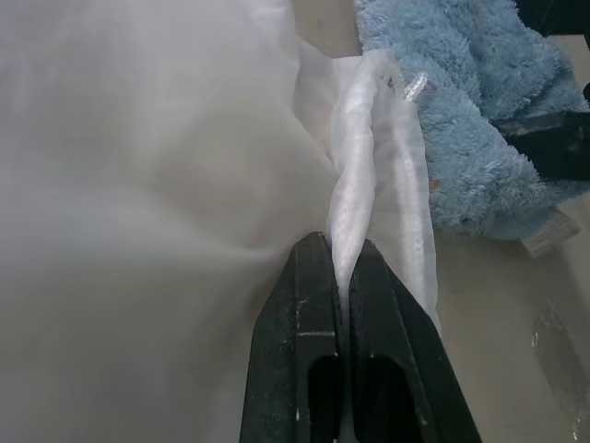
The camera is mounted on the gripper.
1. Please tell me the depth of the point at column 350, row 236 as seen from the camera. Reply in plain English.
79 mm.
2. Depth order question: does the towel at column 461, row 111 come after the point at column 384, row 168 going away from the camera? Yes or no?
yes
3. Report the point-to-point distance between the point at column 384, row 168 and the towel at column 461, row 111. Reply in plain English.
51 mm or so.
